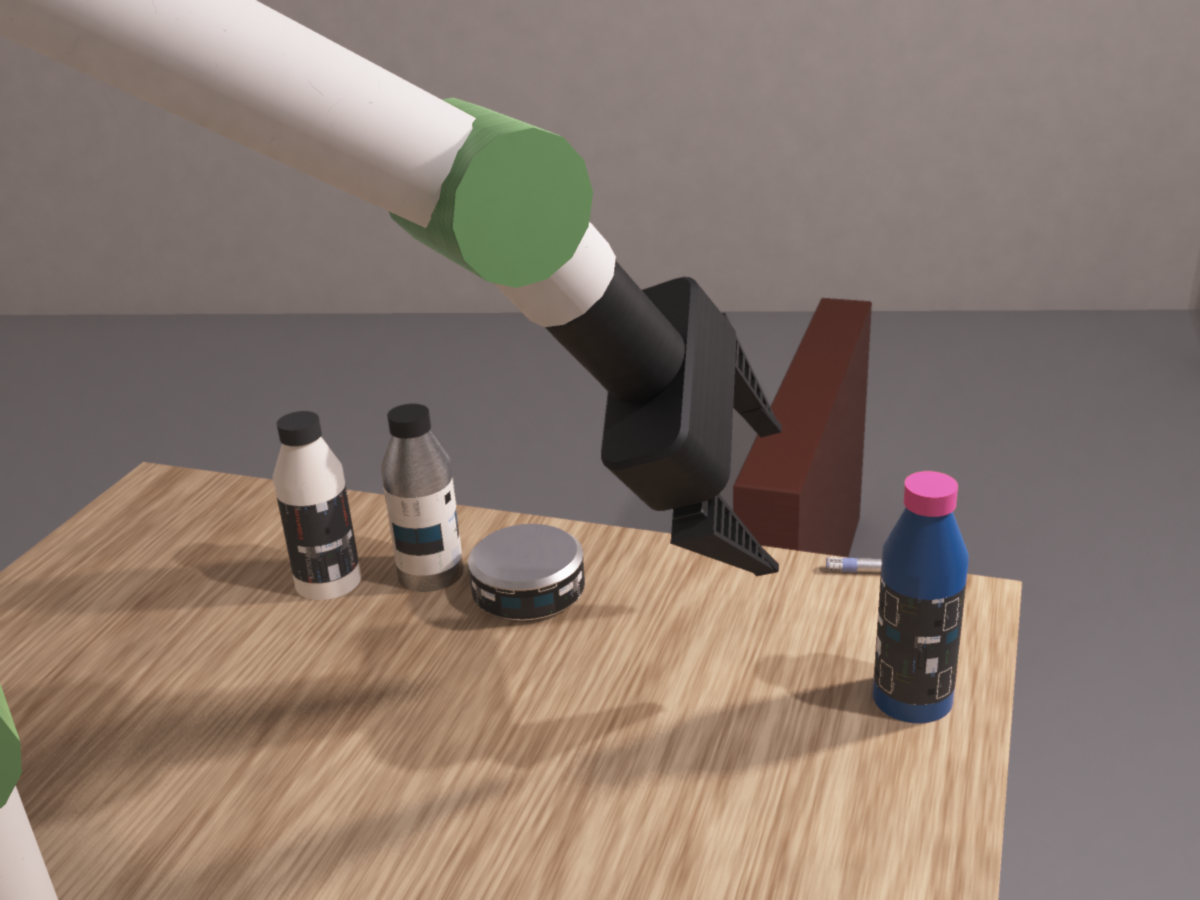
Of the bottle at x=921, y=604 and the can at x=526, y=572, which is a longer way from the camera? the can
Depth estimate for the spot at pixel x=287, y=428, please. (Unit: millimeters) 884 millimetres
Give me the range from the camera to the spot at pixel x=433, y=679. (Unit: millimeters) 849 millimetres
Given the spot at pixel x=463, y=276 and the spot at pixel x=245, y=515, return the one closer to the camera. the spot at pixel x=245, y=515
Estimate the camera's range to the spot at pixel x=415, y=71. (Unit: millimeters) 3538 millimetres
Measure the spot at pixel x=503, y=309 to the bottle at x=921, y=604, straight line. (Unit: millimeters) 3204 millimetres
what is distance between the can at x=526, y=572 and the spot at pixel x=287, y=428
(Unit: millimeters) 198 millimetres
Taking depth into account, what's the distance between the spot at pixel x=379, y=219 and the spot at pixel x=415, y=71? (Unit: millimeters) 464 millimetres
